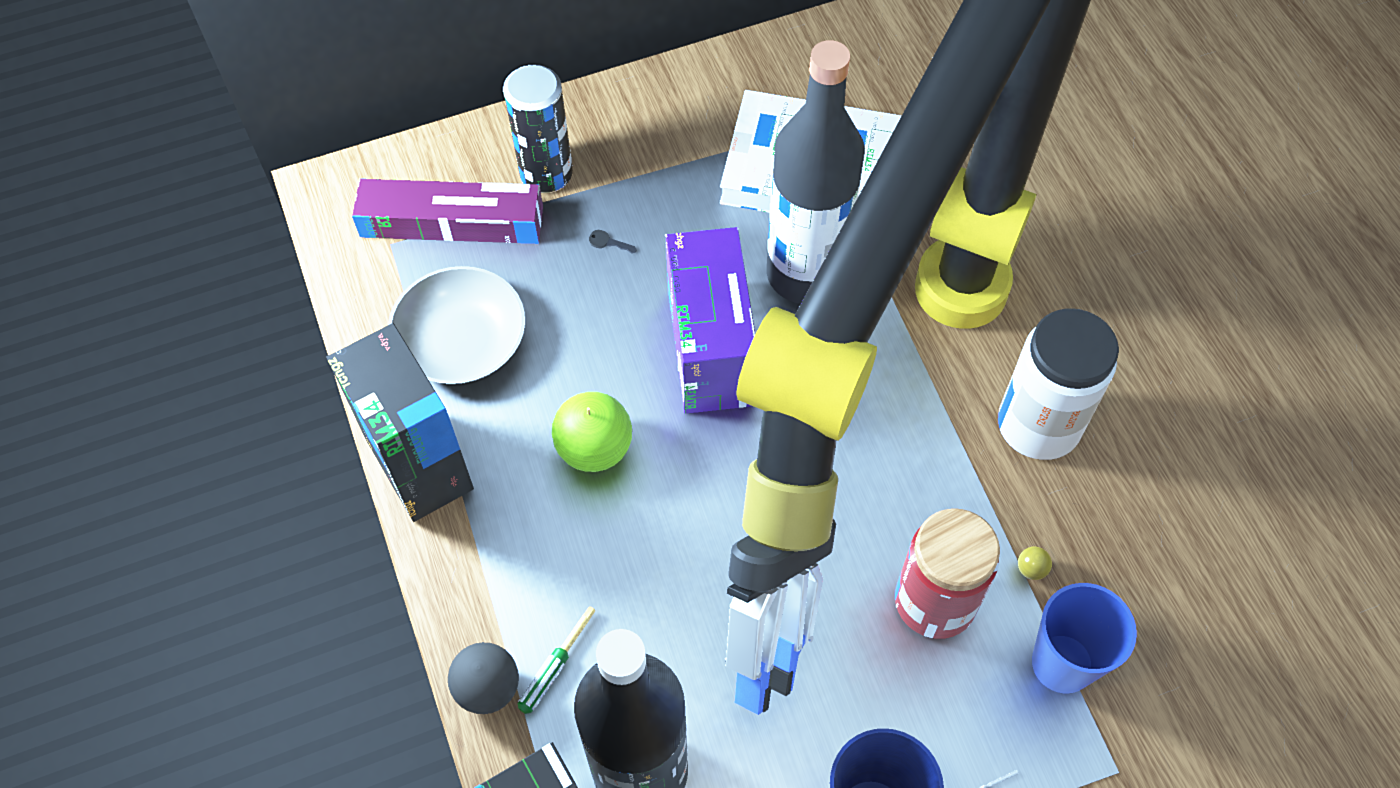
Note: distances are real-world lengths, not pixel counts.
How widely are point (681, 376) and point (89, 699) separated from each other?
1.102 m

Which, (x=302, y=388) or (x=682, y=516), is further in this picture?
(x=302, y=388)

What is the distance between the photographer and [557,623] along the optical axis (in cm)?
118.6

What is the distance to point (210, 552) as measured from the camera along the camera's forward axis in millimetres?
1984

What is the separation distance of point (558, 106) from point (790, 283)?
26.9 cm

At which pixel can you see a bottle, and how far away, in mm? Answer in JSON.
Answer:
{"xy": [632, 717], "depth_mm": 919}

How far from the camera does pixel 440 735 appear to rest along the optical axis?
186.1 cm

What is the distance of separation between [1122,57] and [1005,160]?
0.409m

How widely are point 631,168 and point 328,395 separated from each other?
873 mm

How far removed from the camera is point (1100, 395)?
1165 millimetres

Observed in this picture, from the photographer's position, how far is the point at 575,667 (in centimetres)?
116.8

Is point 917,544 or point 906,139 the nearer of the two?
point 906,139

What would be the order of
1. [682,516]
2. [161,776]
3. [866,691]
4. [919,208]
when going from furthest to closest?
1. [161,776]
2. [682,516]
3. [866,691]
4. [919,208]

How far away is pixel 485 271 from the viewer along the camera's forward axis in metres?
1.319

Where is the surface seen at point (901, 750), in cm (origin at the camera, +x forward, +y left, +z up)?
(105.4, -15.0, -26.6)

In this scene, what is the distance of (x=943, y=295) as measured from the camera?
1.299 metres

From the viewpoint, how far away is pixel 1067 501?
123.9cm

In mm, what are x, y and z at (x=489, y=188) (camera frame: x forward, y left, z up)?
(1355, 202, 197)
